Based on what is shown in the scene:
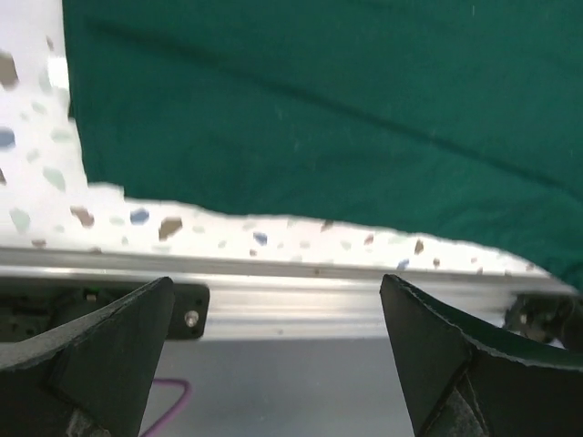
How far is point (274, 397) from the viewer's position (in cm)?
45.8

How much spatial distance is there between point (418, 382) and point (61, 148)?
26.5cm

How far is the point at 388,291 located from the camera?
0.454 feet

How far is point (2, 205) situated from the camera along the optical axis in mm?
257

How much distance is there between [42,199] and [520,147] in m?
0.41

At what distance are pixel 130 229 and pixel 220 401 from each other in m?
0.26

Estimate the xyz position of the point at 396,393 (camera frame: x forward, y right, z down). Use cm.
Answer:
(50.4, 14.2, 24.7)

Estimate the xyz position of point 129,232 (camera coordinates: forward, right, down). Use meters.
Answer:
(0.294, -0.139, 0.009)

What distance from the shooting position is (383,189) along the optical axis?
0.32 meters

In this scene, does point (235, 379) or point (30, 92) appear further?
point (235, 379)

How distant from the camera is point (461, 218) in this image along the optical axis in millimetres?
357

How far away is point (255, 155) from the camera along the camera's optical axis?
0.28m

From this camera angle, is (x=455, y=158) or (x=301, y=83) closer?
(x=301, y=83)

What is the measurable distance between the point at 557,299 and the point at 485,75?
0.37 meters

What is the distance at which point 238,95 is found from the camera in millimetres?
251

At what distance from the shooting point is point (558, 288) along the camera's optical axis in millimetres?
489

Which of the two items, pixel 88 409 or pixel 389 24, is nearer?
pixel 88 409

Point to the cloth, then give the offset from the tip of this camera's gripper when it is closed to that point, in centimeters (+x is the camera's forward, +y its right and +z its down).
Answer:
(347, 100), offset (12.3, 4.6, -11.7)
